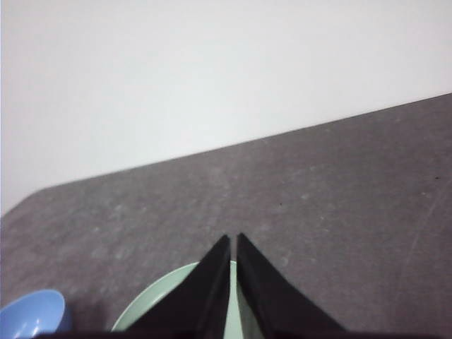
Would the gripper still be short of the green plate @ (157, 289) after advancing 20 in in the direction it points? No.
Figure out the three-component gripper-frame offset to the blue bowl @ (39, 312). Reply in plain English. That's 10.3 in left, 10.6 in down and 9.1 in forward.
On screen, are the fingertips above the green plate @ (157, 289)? Yes.
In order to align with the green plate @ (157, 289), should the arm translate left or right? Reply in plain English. The green plate @ (157, 289)? left.
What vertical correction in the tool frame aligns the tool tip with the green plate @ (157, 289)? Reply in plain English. Roughly 8.9 in down.
